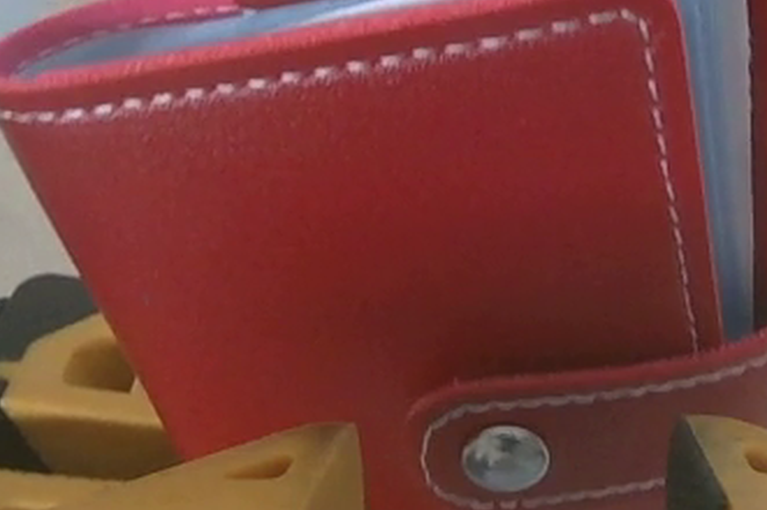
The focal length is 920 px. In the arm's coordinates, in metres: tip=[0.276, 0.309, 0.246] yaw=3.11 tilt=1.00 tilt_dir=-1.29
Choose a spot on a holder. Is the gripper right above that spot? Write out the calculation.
Holder: at (381, 209)
Where the gripper would land: (549, 470)
Gap right in the picture ≈ -0.004 m
Gap up in the picture ≈ 0.021 m
Picture right, in the arm's axes = (cos(yaw), sin(yaw)) = (cos(3.11), sin(3.11)) = (-1.000, 0.032)
Picture up, in the arm's axes = (-sin(yaw), cos(yaw)) = (-0.032, -1.000)
Move = gap right * picture right + gap up * picture up = -0.004 * (-1.000, 0.032) + 0.021 * (-0.032, -1.000) = (0.003, -0.021) m
New position = tip + move = (0.276, 0.309) + (0.003, -0.021) = (0.279, 0.288) m
Length of the move = sqrt(0.003^2 + (-0.021)^2) = 0.021 m
Lined up (within 0.02 m)? 0.021 >= 0.02, so no
